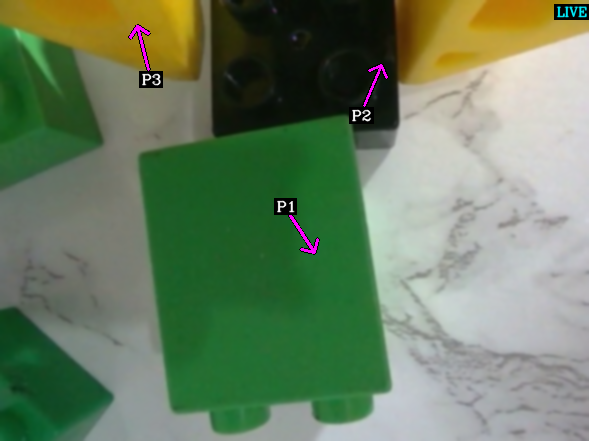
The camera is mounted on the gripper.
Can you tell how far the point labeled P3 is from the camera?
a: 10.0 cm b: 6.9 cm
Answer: b: 6.9 cm
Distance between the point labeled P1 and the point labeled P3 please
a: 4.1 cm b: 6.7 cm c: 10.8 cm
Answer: a: 4.1 cm
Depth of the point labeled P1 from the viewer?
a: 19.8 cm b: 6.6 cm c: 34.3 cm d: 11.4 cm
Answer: b: 6.6 cm
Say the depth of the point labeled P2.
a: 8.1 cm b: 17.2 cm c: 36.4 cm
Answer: a: 8.1 cm
